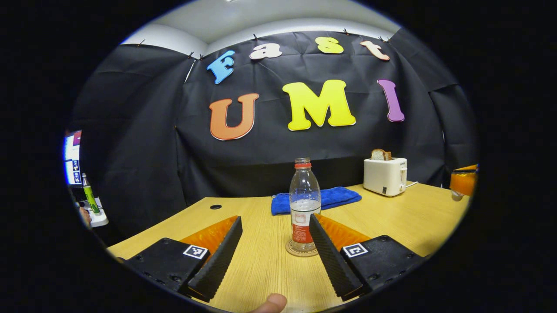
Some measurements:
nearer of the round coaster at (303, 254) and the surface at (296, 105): The round coaster at (303, 254)
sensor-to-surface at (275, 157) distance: 60.7 centimetres
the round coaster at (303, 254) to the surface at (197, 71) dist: 125.3 centimetres
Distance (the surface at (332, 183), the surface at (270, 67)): 79.5 centimetres
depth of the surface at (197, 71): 69.7 centimetres
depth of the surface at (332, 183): 60.5 centimetres
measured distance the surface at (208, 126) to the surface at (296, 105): 47.1 centimetres
